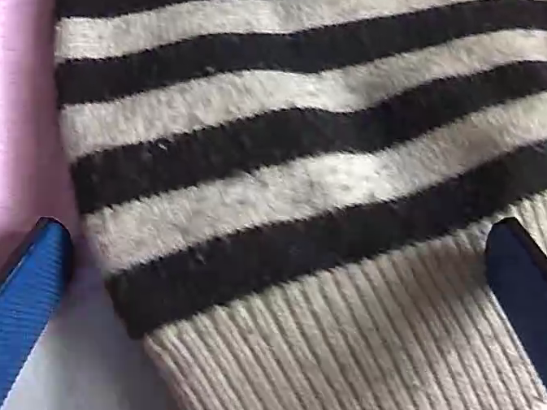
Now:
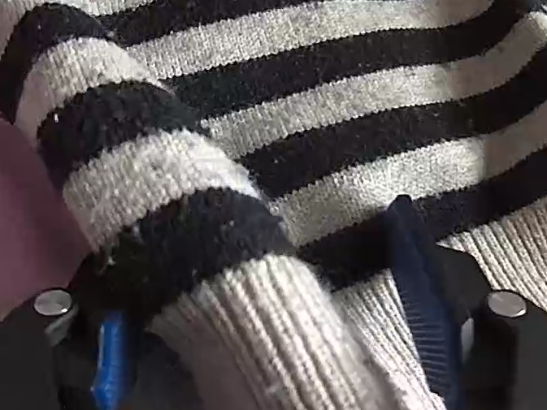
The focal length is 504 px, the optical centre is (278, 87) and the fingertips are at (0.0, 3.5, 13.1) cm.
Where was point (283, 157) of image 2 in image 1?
[427, 99]
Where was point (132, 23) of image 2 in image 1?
out of view
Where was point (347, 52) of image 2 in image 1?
[473, 13]
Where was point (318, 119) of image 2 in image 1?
[454, 69]
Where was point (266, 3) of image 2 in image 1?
out of view
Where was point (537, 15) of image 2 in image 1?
out of view
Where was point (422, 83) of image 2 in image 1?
[538, 43]
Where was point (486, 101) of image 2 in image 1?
out of view
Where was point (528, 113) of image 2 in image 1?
out of view
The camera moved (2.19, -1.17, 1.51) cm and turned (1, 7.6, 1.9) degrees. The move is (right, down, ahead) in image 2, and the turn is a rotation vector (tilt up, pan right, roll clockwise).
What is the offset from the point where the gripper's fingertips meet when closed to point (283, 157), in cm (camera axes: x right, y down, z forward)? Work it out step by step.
Same point in image 1: (427, 99)
Lens distortion: small
Without the rotation = (427, 99) rotated by (-1, -7.6, -1.9) degrees = (357, 104)
Shift in x = 357 - 283 = 74 px
Pixels from centre = 357 - 278 = 79 px
Depth = (focal length × move right - pixels from centre × move ahead) / shift = (504 × 2.19 - 79 × 1.51) / 74 = (1103.76 - 119.29) / 74 = 984.47 / 74 = 13.3 cm
Right of the camera = (x - centre x) × depth / focal length = (283 - 278) × 13.3 / 504 = 0.1 cm
Down from the camera = (y - centre y) × depth / focal length = (157 - 87) × 13.3 / 504 = 1.8 cm
From the fingertips = (right, down, depth) - fingertips = (0.1, 1.8, 13.3) - (0.0, 3.5, 13.1) = (0.1, -1.7, 0.2) cm
Is that point where the fingertips would close? maybe
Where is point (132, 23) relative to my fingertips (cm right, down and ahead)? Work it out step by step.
Same point in image 1: out of view, so can't triangulate
Depth by eye ≈ 14.8 cm
Right of the camera ≈ -4.5 cm
Down from the camera ≈ -2.0 cm
From the fingertips = (right, down, depth) - fingertips = (-4.5, -2.0, 14.8) - (0.0, 3.5, 13.1) = (-4.5, -5.5, 1.7) cm
Is that point where the fingertips would close? no
